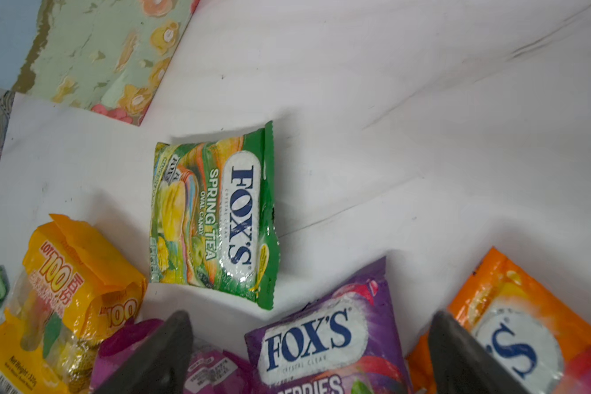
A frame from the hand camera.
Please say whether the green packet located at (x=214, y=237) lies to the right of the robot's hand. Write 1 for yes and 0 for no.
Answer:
0
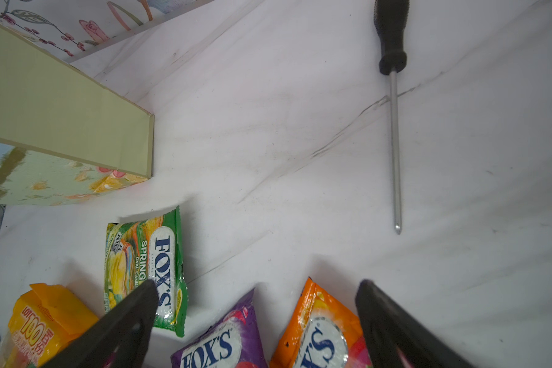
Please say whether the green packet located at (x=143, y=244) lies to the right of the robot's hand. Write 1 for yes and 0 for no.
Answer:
0
